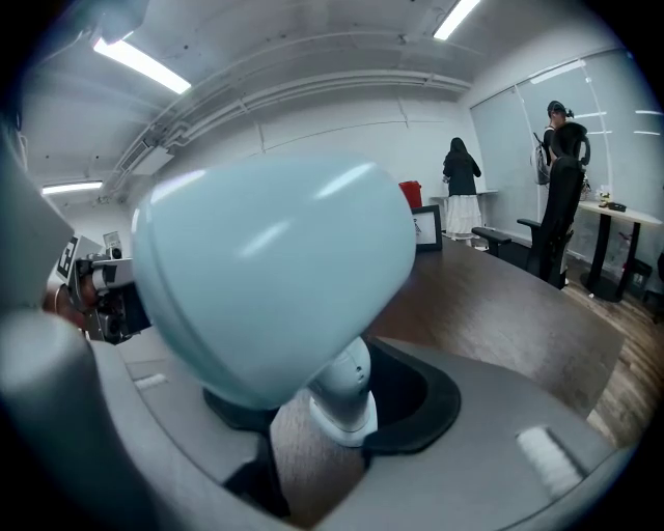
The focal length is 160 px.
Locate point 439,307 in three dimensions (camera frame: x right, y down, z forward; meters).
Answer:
(0.165, 0.080, 0.209)

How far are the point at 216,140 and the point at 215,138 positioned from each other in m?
0.056

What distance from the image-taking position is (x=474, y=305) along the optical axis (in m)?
0.185

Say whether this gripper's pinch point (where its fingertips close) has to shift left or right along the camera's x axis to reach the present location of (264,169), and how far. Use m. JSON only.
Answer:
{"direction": "left", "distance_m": 0.022}

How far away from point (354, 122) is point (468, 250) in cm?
280.9

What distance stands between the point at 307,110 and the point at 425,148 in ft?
6.935

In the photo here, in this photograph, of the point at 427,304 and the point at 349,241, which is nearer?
the point at 349,241

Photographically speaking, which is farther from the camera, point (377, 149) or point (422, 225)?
point (377, 149)

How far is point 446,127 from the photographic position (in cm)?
199.6

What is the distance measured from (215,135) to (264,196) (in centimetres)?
366.0

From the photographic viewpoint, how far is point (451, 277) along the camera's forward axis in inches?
10.54

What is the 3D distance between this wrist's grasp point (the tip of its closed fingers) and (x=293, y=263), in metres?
0.070

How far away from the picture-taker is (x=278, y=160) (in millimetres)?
60

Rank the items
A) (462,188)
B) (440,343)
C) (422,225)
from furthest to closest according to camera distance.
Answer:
(462,188) → (422,225) → (440,343)

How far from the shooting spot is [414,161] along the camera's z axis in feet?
7.443

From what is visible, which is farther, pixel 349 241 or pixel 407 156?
pixel 407 156

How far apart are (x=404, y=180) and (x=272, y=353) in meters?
2.935

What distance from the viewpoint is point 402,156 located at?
88.84 inches

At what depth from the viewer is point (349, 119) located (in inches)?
83.08

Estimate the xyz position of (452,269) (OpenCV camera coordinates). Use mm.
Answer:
(259, 29, 290)

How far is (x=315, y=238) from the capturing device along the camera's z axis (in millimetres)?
59

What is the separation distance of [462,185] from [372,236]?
8.302 feet

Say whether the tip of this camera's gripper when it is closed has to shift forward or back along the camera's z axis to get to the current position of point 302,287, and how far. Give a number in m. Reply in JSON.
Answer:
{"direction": "back", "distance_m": 0.049}

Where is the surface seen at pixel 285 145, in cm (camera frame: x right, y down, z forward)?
(-75.9, -180.7, 222.5)

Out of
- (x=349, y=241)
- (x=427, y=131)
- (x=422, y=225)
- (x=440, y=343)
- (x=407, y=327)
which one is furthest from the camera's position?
(x=427, y=131)

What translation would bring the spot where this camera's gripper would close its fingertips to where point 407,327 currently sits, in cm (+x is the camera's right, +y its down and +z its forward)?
(11.1, 4.6, 8.9)

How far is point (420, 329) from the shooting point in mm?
185
